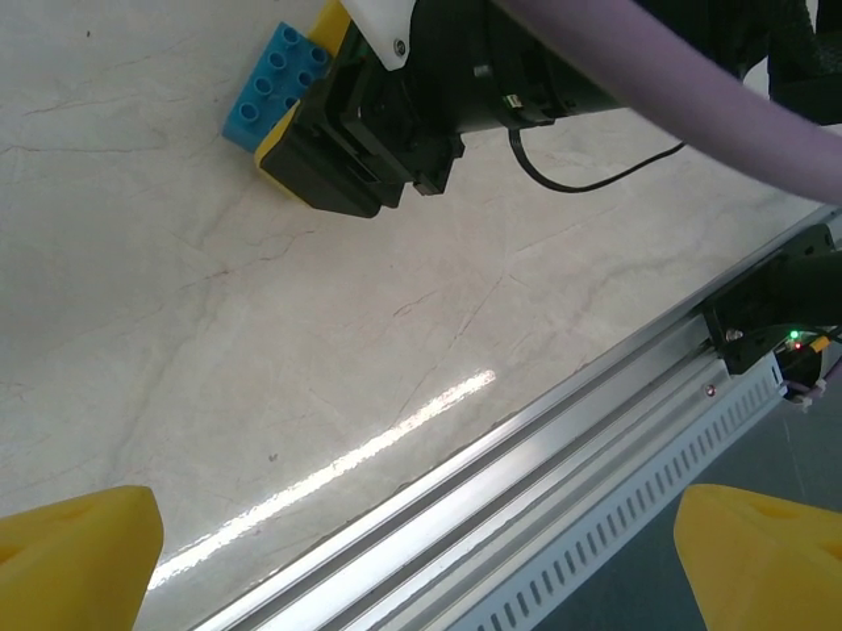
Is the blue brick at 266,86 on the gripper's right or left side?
left

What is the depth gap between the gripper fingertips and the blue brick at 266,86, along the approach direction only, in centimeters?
20.9 centimetres

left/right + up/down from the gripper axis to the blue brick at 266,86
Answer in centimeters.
left by 7.3 centimetres, up by 6.4 centimetres

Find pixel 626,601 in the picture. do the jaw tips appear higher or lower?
higher

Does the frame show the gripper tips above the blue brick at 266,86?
no

